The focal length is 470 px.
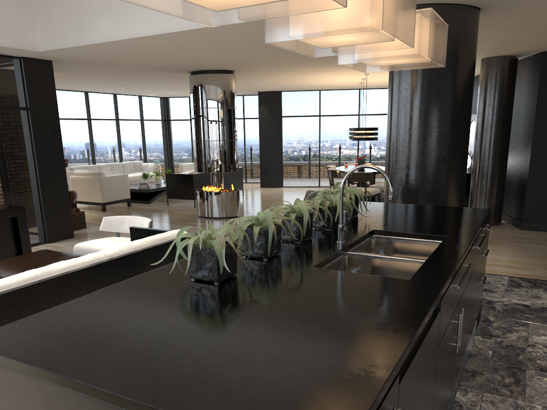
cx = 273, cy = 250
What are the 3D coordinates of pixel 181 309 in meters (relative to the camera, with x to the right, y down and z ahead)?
(-0.31, 0.20, 1.61)

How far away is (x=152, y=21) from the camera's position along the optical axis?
5.35 metres

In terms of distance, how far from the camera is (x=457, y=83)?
4.45 meters

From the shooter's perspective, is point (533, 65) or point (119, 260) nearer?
point (119, 260)

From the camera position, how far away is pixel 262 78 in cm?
1002

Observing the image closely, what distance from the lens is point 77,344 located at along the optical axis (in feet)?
4.46

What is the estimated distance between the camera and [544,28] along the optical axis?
17.7 feet

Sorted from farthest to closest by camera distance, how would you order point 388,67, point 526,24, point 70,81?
point 70,81 > point 526,24 > point 388,67

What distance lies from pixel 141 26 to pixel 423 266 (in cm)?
481

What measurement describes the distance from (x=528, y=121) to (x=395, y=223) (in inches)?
233

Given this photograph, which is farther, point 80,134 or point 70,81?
point 80,134

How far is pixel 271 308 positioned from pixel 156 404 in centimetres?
63

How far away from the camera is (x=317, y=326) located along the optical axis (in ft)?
4.76

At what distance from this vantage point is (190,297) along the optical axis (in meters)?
1.73

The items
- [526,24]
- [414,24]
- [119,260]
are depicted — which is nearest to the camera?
[414,24]

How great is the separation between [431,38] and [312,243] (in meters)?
1.35

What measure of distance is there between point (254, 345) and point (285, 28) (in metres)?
1.46

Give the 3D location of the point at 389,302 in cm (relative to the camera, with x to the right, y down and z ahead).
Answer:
(40, 18, 164)

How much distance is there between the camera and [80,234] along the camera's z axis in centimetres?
804

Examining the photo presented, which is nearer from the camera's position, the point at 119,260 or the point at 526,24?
the point at 119,260

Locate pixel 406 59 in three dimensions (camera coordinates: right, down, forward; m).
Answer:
(0.83, -1.19, 2.94)

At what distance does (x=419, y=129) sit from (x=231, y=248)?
3.23 m

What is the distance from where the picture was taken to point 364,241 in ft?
8.88
